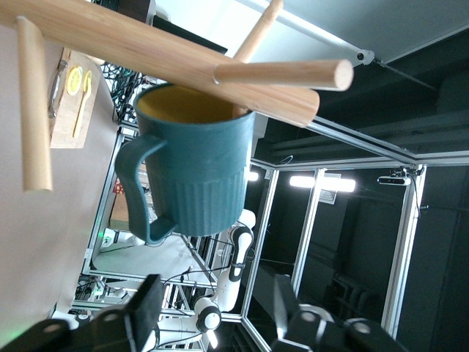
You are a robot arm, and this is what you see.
### how far ahead of the gripper tips is the cup seen at <194, 148> along its axis
1.4cm

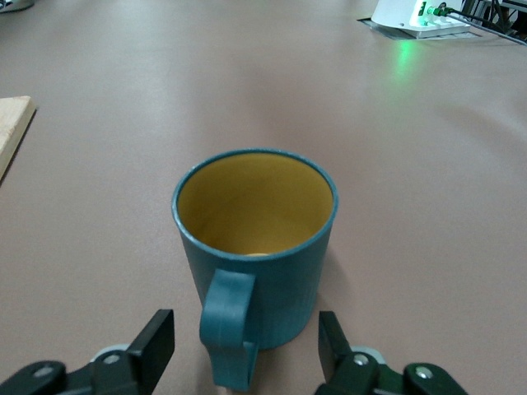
### how far ahead of the gripper tips is the cup seen at <255, 209> along its axis
A. 7.2cm
B. 4.6cm
B. 4.6cm

